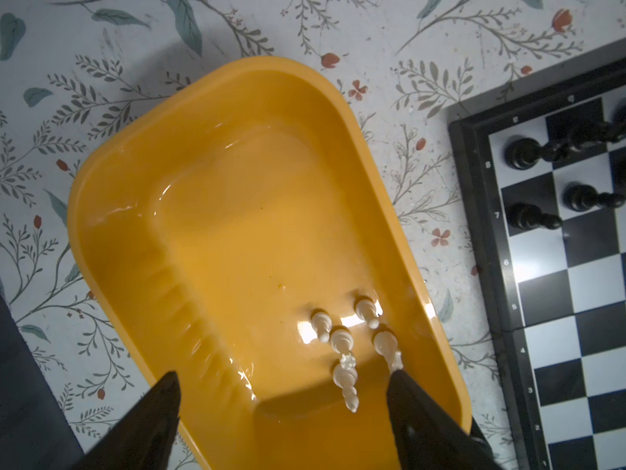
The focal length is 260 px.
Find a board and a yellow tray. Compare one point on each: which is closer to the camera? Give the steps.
Board: at (569, 281), depth ≈ 17.7 cm
Yellow tray: at (234, 226), depth ≈ 19.9 cm
Comparison: 17.7 < 19.9
Closer: board
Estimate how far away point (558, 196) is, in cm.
16.8
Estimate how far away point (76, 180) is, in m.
0.14
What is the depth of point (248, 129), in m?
0.18
